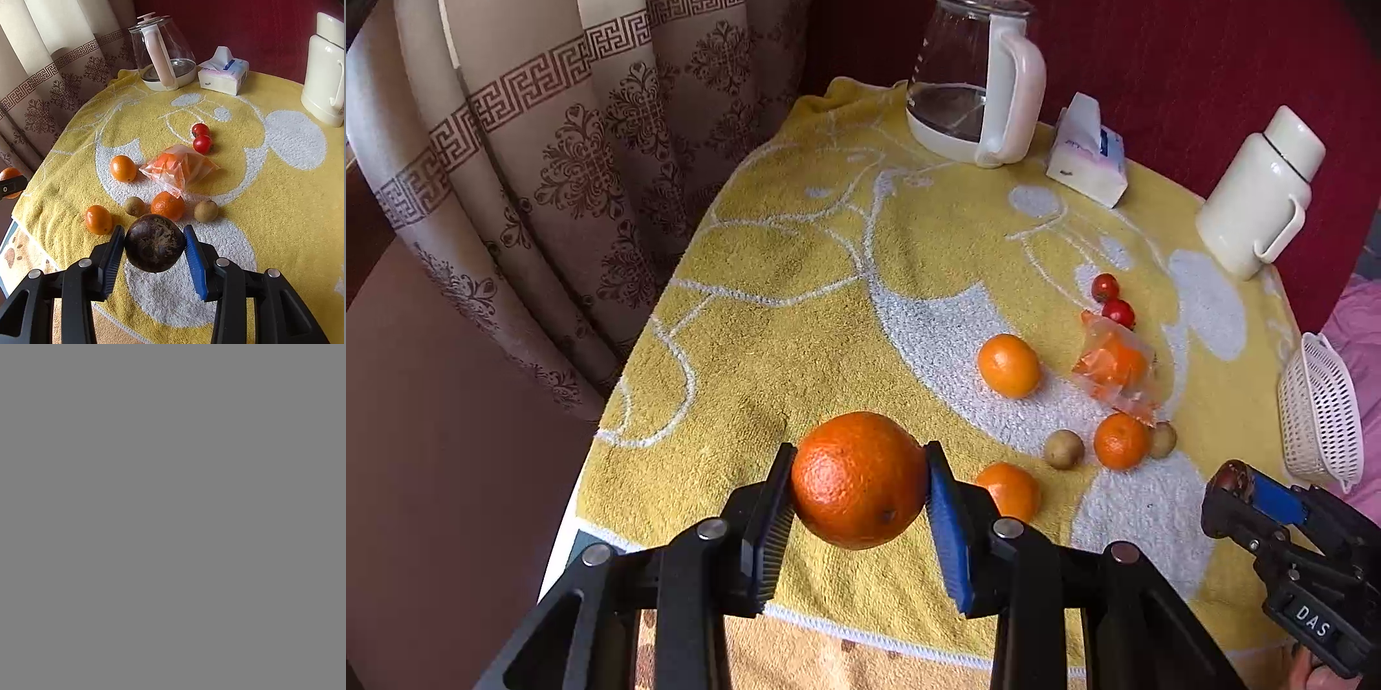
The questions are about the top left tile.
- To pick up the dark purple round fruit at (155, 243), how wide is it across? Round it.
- 4 cm
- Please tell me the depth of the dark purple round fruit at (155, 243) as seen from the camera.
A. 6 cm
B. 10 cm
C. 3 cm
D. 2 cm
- B.
